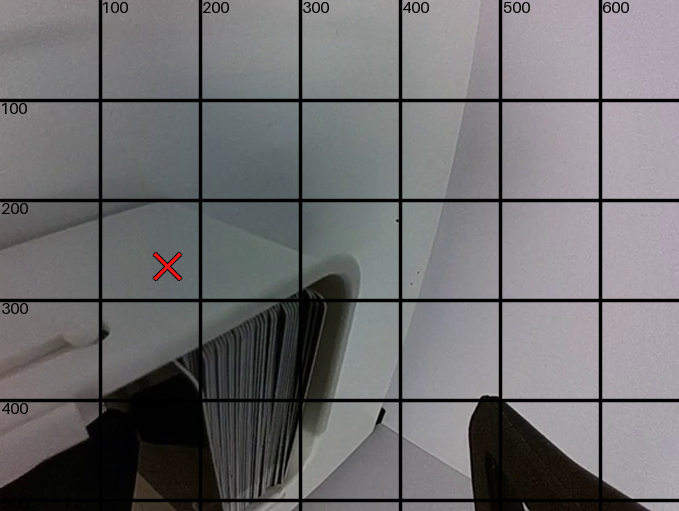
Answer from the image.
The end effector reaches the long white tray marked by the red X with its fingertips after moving 3 cm to the left, 4 cm up and 1 cm forward.
